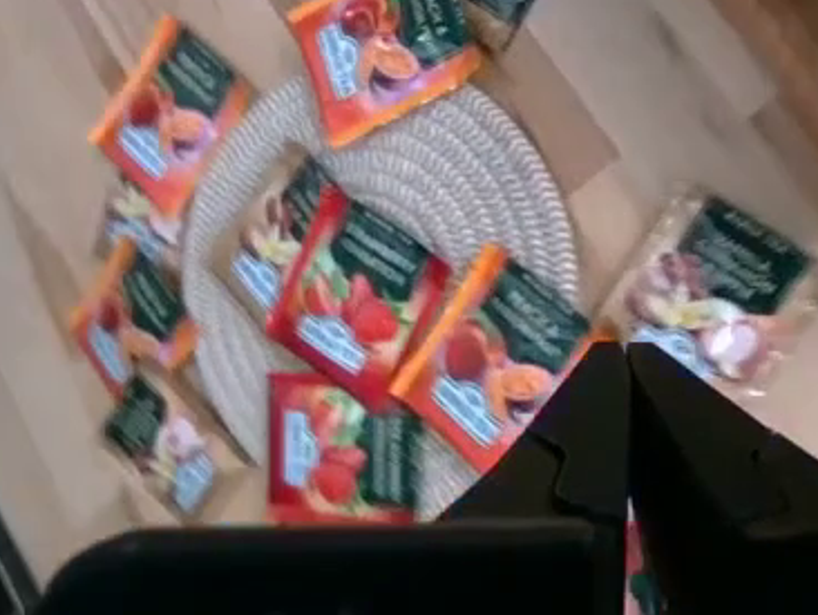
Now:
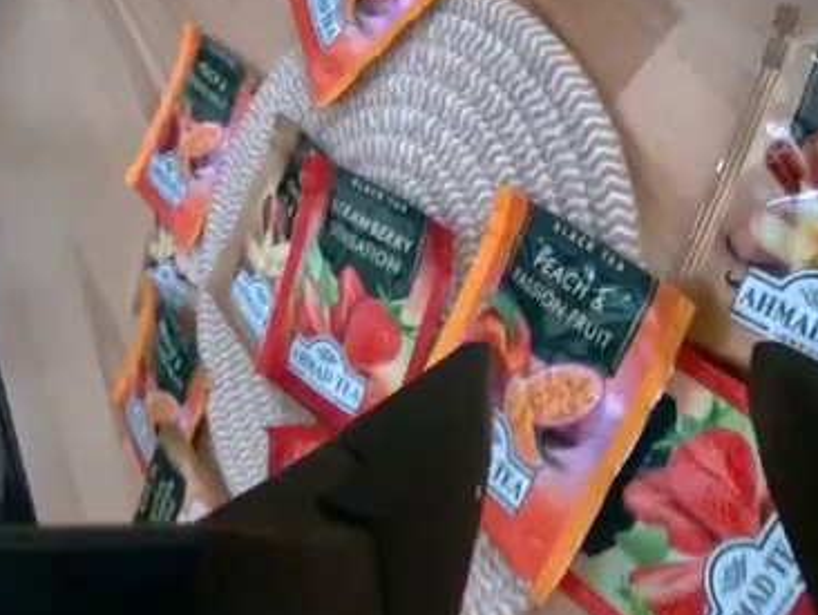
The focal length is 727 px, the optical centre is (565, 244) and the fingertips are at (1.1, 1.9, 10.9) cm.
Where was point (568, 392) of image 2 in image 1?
[530, 381]
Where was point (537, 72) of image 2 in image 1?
[520, 171]
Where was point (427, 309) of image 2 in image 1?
[423, 312]
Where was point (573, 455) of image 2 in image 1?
[525, 416]
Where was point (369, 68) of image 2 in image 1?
[380, 127]
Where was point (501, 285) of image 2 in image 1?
[483, 307]
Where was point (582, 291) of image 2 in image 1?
[542, 322]
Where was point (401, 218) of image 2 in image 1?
[407, 248]
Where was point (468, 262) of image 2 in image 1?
[455, 285]
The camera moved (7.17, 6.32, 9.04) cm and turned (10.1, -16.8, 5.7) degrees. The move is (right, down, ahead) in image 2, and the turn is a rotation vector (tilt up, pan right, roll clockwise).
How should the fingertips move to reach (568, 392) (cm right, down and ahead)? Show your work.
Same point in image 1: (530, 381)
Lens distortion: small
With the camera's turn undone = (530, 381) rotated by (-10.1, 16.8, -5.7) degrees = (773, 519)
Shift in x = 773 − 568 = 205 px
Pixels from centre = 773 − 565 = 208 px
Depth = (focal length × move right − pixels from centre × move ahead) ÷ shift = (727 × 7.17 − 208 × 9.04) ÷ 205 = (5212.59 − 1880.32) ÷ 205 = 3332.27 ÷ 205 = 16.3 cm
Right of the camera = (x − centre x) × depth ÷ focal length = (568 − 565) × 16.3 ÷ 727 = 0.1 cm
Down from the camera = (y − centre y) × depth ÷ focal length = (392 − 244) × 16.3 ÷ 727 = 3.3 cm
From the fingertips = (right, down, depth) − fingertips = (0.1, 3.3, 16.3) − (1.1, 1.9, 10.9) = (-1.0, 1.4, 5.4) cm
Between the fingers? no
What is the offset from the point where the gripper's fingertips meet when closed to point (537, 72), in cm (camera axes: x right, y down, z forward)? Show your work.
Same point in image 1: (520, 171)
Lens distortion: small
With the camera's turn undone = (520, 171) rotated by (-10.1, 16.8, -5.7) degrees = (736, 294)
Shift in y = 294 − 72 = 222 px
Pixels from centre = 294 − 244 = 50 px
Depth = (focal length × move down − pixels from centre × move ahead) ÷ shift = (727 × 6.32 − 50 × 9.04) ÷ 222 = (4594.64 − 452) ÷ 222 = 4142.64 ÷ 222 = 18.7 cm
Right of the camera = (x − centre x) × depth ÷ focal length = (537 − 565) × 18.7 ÷ 727 = -0.7 cm
Down from the camera = (y − centre y) × depth ÷ focal length = (72 − 244) × 18.7 ÷ 727 = -4.4 cm
From the fingertips = (right, down, depth) − fingertips = (-0.7, -4.4, 18.7) − (1.1, 1.9, 10.9) = (-1.8, -6.3, 7.8) cm
Between the fingers? no
